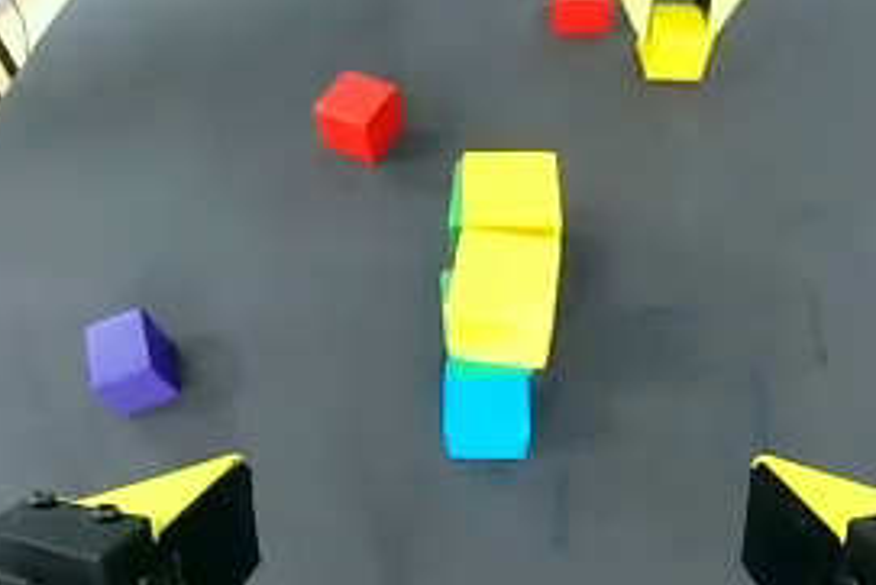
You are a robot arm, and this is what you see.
If a robot asked for the rightmost of the red cube at (363, 108) and the yellow cube at (509, 269) picked the red cube at (363, 108), did it make a mistake?
Yes.
In top-left-origin pixel coordinates, would checking whether the y of the red cube at (363, 108) is below the y of the blue cube at (486, 399) numerically return true?
Yes.
If the robot finishes with the red cube at (363, 108) and moves on to the yellow cube at (509, 269), is its sideways motion in the image to the right or left?
Right.
If the purple cube at (134, 366) and the blue cube at (486, 399) are sorted by x with reverse=False, which ends up last, the blue cube at (486, 399) or the purple cube at (134, 366)?
The blue cube.
If something is placed just left of the purple cube at (134, 366) in the picture, is it on the side of the purple cube at (134, 366) that faces the blue cube at (486, 399)?
No.
If this photo were rotated 180 degrees, which would then sit nearer the bottom edge, the yellow cube at (509, 269) or the red cube at (363, 108)?
The red cube.
